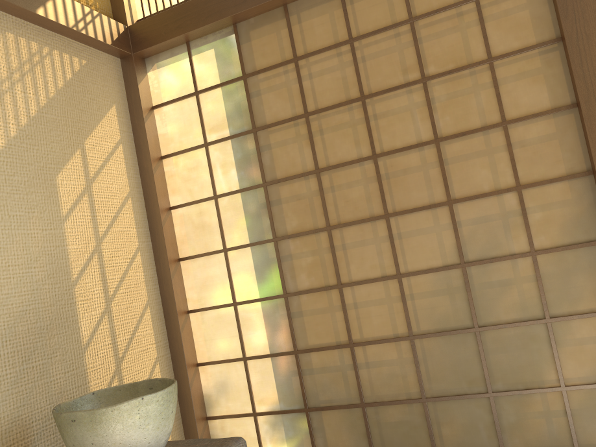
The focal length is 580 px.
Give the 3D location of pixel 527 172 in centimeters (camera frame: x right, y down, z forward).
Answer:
(86, -19, 217)

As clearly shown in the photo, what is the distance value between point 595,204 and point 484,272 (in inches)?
18.1

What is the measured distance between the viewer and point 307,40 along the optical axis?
249 cm

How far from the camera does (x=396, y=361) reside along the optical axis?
235 centimetres

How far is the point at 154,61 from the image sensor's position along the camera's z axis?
109 inches

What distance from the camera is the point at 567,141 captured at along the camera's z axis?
212cm

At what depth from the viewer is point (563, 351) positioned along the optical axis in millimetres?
2123

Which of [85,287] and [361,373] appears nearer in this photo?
[85,287]

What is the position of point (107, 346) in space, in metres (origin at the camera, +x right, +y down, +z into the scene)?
(-0.76, 0.49, 2.28)

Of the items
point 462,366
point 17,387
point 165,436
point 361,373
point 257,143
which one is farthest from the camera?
point 257,143

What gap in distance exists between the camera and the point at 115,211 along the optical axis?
2.48 meters

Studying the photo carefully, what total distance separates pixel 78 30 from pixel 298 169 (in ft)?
3.58

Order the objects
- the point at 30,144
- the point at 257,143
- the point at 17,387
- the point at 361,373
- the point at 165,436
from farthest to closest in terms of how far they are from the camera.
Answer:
the point at 257,143, the point at 361,373, the point at 30,144, the point at 17,387, the point at 165,436

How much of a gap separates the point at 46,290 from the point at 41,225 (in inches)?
9.5

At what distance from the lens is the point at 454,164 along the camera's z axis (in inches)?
89.1

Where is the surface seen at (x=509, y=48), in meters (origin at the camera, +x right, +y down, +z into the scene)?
(0.80, -0.66, 2.19)

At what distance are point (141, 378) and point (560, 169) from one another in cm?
186

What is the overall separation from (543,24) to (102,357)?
2.09 metres

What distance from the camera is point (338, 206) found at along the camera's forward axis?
2.44 m

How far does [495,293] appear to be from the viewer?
2208 mm

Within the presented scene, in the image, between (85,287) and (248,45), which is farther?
(248,45)

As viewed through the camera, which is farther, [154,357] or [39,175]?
[154,357]

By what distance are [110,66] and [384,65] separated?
1267mm
